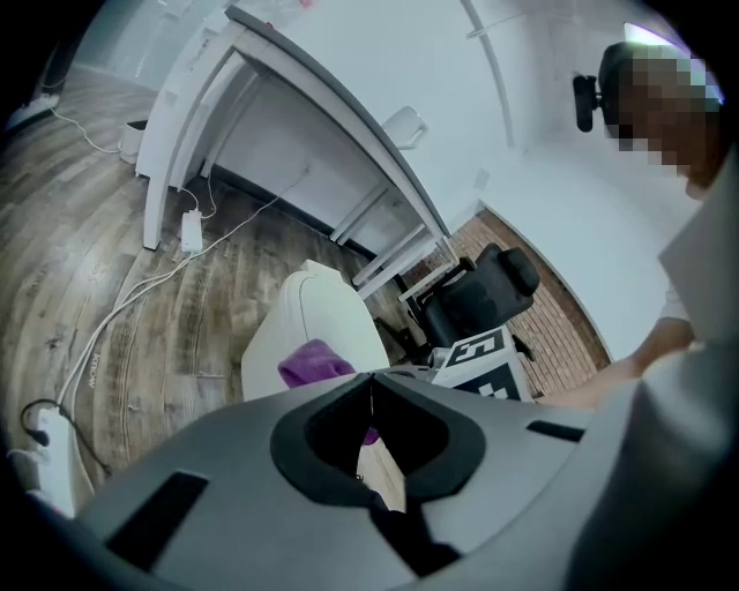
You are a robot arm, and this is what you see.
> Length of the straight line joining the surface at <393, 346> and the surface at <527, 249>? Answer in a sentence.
The surface at <393, 346> and the surface at <527, 249> are 161.7 cm apart.
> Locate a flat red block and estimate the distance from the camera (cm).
I don't see any flat red block in this image.
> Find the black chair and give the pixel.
<480, 294>
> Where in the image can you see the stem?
I can't tell, because I don't see any stem.
